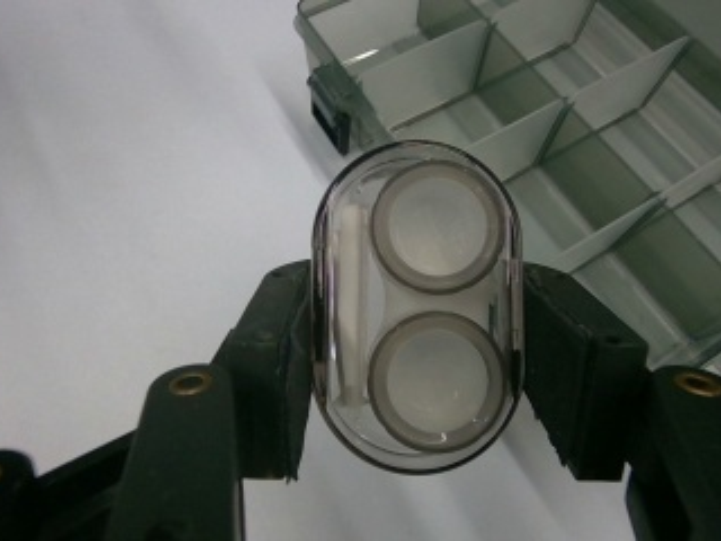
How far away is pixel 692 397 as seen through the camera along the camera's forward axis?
0.06 m

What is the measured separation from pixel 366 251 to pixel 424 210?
0.038 ft

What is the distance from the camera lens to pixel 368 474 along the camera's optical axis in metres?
0.17

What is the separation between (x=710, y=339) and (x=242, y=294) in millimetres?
165

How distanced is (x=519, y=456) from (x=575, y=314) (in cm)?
11.4

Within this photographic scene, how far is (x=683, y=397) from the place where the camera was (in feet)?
0.20

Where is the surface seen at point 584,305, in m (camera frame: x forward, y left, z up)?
(0.078, -0.036, -0.006)

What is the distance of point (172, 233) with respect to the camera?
0.21 m

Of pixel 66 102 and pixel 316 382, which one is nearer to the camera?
pixel 316 382

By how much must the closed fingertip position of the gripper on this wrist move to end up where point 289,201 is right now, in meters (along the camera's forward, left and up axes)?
(0.099, 0.042, 0.036)

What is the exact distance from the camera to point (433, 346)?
79 mm

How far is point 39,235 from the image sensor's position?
0.21 metres

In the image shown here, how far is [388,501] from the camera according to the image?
0.17 meters

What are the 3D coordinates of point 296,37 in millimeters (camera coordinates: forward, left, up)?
(248, 33, 118)

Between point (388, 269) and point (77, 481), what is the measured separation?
0.168 feet

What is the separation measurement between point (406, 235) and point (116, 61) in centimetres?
23.0

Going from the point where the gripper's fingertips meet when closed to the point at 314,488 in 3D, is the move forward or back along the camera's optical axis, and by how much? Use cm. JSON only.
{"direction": "forward", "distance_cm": 5.5}

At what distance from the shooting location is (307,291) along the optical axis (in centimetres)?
8.8

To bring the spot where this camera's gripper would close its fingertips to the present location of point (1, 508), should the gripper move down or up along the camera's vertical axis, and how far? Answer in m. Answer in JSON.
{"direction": "down", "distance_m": 0.018}

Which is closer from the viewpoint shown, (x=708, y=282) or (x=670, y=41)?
(x=708, y=282)

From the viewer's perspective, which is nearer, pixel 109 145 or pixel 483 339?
pixel 483 339

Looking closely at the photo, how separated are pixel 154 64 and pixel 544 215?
199mm

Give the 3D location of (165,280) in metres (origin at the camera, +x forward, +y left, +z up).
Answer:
(0.197, 0.078, -0.004)

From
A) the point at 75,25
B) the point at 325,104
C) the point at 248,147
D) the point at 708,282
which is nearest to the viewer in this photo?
the point at 708,282

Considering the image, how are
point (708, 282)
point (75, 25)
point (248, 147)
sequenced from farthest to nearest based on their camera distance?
point (75, 25) → point (248, 147) → point (708, 282)

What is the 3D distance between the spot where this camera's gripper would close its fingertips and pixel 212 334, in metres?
0.10

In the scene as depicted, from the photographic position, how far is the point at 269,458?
7.2 cm
